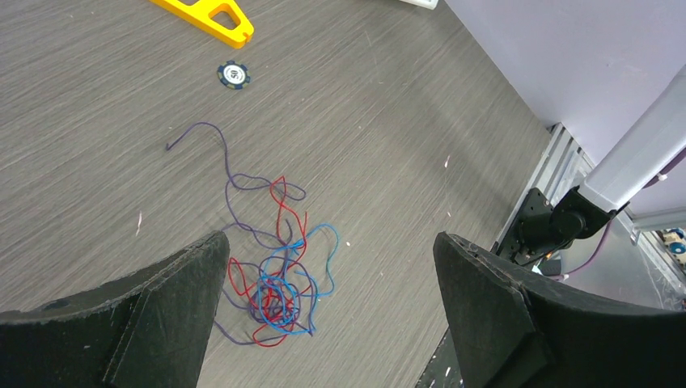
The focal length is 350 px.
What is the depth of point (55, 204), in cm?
33.0
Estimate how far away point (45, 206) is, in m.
0.326
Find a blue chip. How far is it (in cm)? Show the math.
Position in the image: (235, 76)
Endpoints: (218, 69), (249, 81)
Size in the image = √((249 - 218)² + (81 - 69)²) = 33 px
Actual size ≈ 4.0 cm
Depth = focal length × actual size / size in the image = 350 × 4.0 / 33 = 42.4 cm
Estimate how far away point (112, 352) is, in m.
0.070
